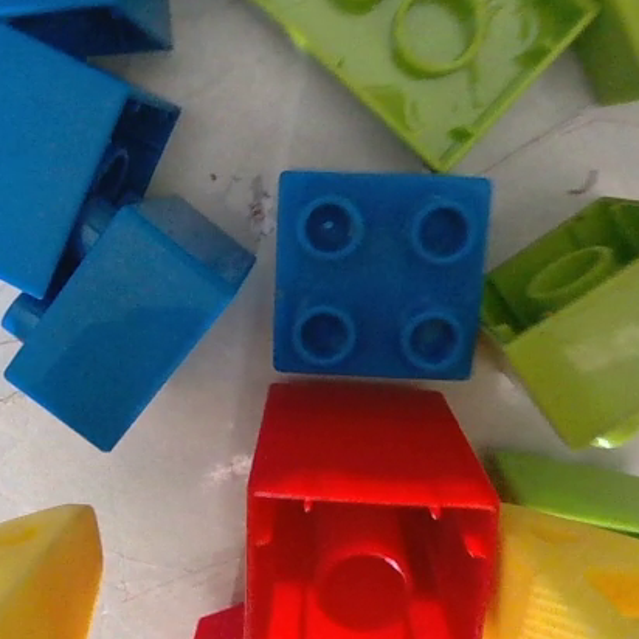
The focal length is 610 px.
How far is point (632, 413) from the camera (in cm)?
8.2
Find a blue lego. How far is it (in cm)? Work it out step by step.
Position in the image: (380, 250)
Opposite edges: (276, 271), (480, 278)
Apparent size = sqrt((480 - 276)^2 + (278 - 271)^2) = 204 px
Real size: about 3.0 cm
Depth = focal length * real size / apparent size = 610 * 3.0 / 204 = 9.0 cm
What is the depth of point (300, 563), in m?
0.08
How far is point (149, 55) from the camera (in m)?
0.10
